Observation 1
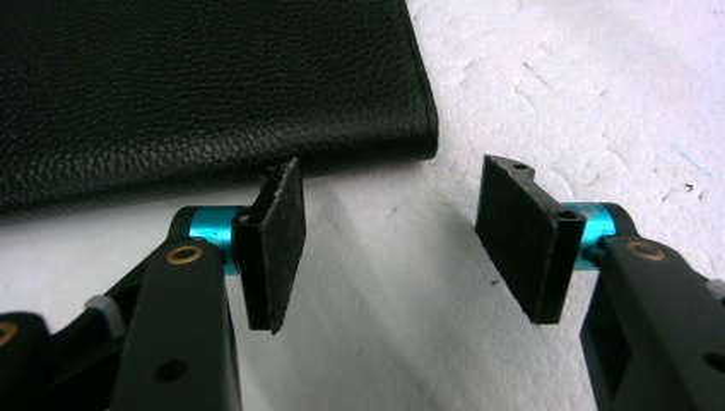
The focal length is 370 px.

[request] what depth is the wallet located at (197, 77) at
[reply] 4.1 inches.
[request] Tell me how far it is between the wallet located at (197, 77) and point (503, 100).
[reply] 3.7 inches.
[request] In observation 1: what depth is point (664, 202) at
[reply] 4.2 inches.
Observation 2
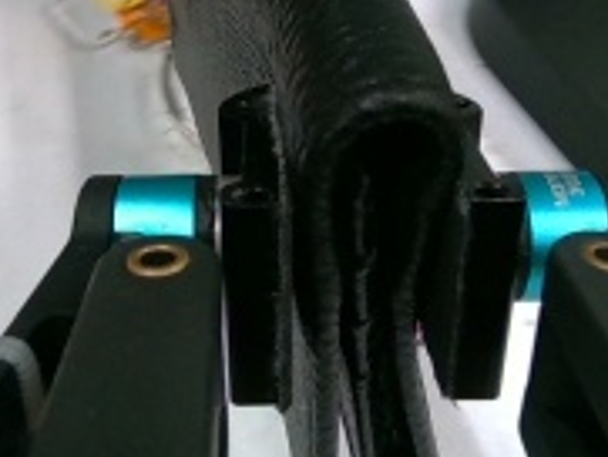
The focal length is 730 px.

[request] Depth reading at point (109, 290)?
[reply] 2.6 inches.
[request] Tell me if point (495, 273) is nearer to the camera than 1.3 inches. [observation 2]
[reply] Nope.
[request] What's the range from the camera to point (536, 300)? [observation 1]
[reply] 2.9 inches.
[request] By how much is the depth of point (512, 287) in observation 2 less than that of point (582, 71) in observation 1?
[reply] 1.6 inches.
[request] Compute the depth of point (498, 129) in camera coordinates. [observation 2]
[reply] 11.5 inches.
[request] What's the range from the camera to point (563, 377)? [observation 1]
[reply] 3.7 inches.
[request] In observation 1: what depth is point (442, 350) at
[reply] 3.8 inches.
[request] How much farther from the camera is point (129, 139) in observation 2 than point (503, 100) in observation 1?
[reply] 6.0 inches.
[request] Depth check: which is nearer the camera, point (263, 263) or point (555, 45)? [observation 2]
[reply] Point (263, 263).
